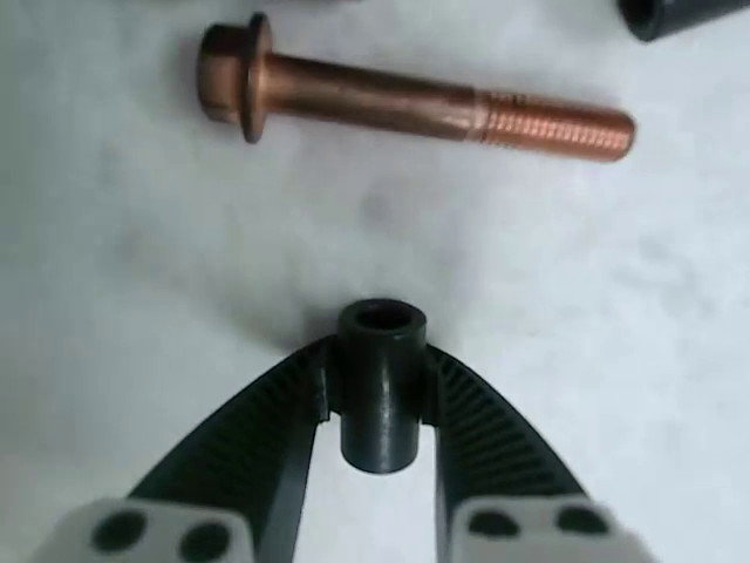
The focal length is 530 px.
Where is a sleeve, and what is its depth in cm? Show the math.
Location: (381, 405)
Opposite edges: (383, 299), (383, 473)
Size in pixels = 473 - 299 = 174 px
Real size ≈ 4.5 cm
Depth = focal length · real size / size in pixels = 530 · 4.5 / 174 = 13.7 cm
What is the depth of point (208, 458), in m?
0.093
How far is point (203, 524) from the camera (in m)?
0.074
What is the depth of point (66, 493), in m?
0.178
